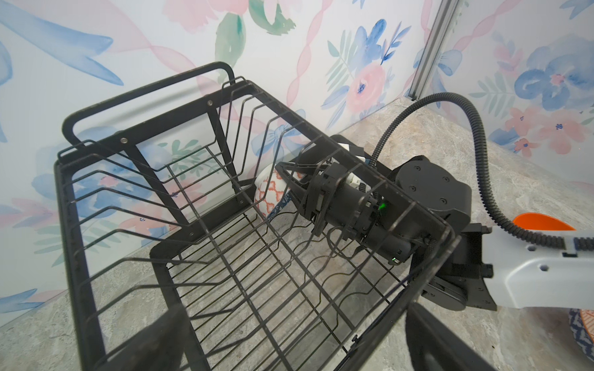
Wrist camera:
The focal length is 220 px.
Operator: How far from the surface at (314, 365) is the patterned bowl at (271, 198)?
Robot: 22.4 cm
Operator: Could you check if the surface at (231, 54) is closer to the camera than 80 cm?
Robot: yep
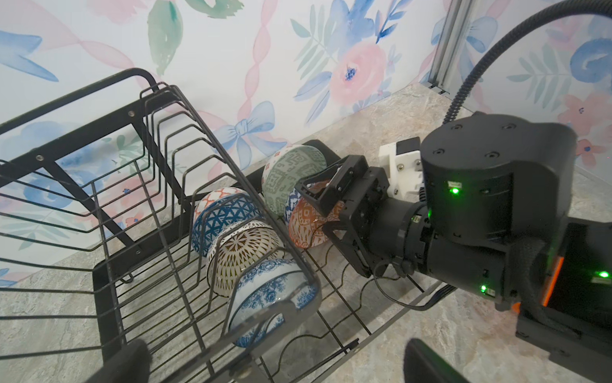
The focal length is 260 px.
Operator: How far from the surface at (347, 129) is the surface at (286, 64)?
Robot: 19.0 cm
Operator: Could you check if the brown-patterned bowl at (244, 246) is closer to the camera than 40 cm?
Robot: yep
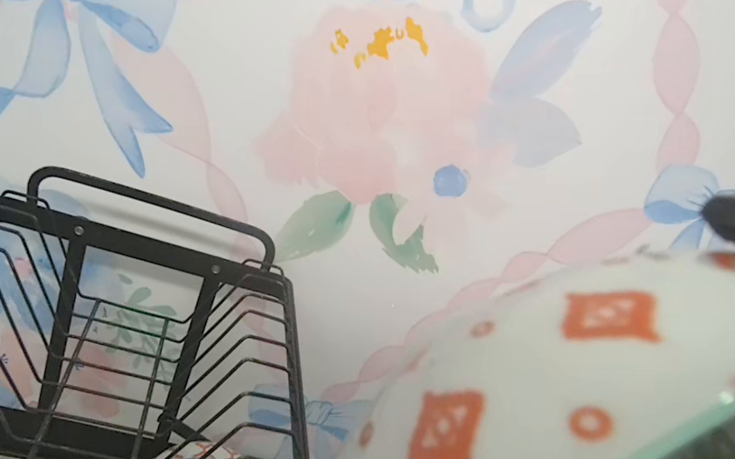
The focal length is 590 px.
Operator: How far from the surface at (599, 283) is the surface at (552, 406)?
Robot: 2.1 cm
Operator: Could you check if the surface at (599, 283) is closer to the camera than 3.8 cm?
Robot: nope
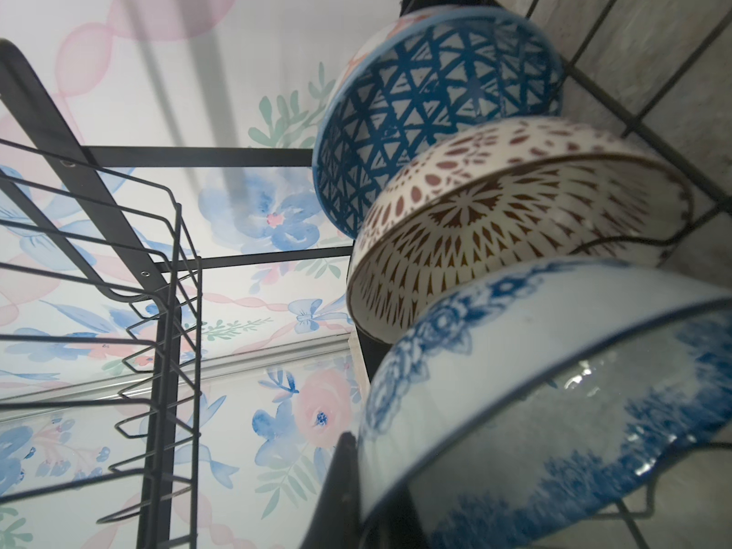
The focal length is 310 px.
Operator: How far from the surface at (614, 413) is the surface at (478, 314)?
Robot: 9.8 cm
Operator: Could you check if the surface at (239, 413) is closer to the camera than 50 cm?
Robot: nope
